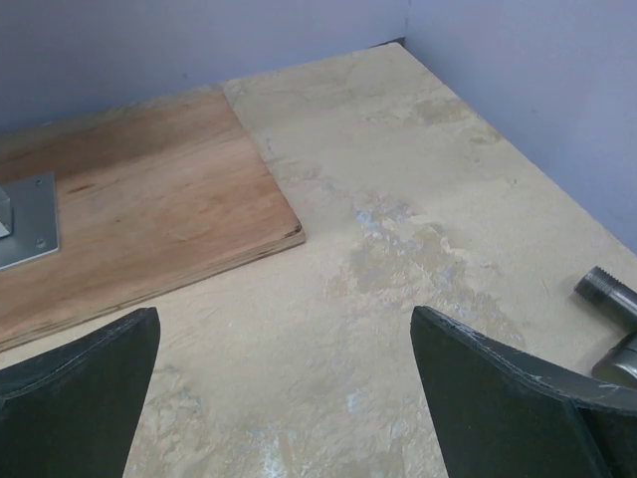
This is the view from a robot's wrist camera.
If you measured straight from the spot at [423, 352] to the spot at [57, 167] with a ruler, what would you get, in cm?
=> Roughly 36.8cm.
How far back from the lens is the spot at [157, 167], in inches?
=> Roughly 14.3in.
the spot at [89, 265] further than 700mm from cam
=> No.
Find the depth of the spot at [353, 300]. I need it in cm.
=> Roughly 28.4cm.
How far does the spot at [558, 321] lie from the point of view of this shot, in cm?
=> Roughly 27.0cm.
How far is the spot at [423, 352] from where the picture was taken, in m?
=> Roughly 0.133m.
